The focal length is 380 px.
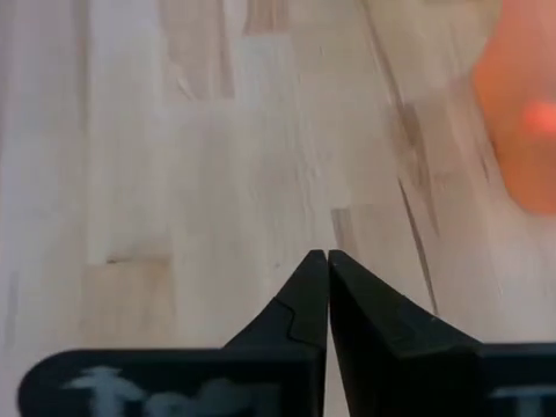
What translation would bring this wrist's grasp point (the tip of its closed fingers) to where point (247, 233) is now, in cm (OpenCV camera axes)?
(-3.2, -0.5, 9.7)

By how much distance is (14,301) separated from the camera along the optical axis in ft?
0.625

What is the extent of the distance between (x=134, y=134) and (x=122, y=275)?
0.266ft

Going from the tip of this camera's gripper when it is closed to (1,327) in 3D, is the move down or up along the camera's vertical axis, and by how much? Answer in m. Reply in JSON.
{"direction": "down", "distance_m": 0.039}

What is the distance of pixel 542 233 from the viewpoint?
0.689 feet

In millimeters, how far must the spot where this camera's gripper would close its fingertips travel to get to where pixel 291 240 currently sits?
96

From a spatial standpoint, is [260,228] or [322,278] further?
[260,228]

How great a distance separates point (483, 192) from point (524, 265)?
4.6 cm

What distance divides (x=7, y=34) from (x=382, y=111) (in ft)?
0.791

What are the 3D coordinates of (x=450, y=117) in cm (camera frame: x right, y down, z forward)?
(10.9, -5.8, 23.3)

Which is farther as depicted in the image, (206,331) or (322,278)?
(206,331)

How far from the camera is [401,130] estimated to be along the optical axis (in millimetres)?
229

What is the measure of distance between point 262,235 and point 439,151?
12.0cm

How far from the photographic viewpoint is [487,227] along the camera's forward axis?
21.0 centimetres

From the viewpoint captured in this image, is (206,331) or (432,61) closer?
(206,331)

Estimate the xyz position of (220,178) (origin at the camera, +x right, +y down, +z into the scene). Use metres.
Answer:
(-0.032, -0.017, 0.215)

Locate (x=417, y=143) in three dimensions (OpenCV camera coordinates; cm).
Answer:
(8.6, -4.0, 22.7)

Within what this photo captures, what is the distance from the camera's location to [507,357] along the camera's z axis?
35 mm

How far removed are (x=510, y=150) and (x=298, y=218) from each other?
0.129m

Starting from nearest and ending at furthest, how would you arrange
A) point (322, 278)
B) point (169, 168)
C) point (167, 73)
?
point (322, 278)
point (169, 168)
point (167, 73)

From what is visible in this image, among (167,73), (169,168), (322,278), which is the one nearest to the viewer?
(322,278)

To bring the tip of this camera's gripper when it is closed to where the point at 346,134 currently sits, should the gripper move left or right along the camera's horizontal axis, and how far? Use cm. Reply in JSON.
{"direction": "right", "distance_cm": 2.6}

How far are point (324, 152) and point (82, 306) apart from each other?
15.2 centimetres

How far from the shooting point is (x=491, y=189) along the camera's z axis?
218 millimetres

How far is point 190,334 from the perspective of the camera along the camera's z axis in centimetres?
18.8

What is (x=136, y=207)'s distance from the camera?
0.208 m

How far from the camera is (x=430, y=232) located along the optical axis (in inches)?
8.21
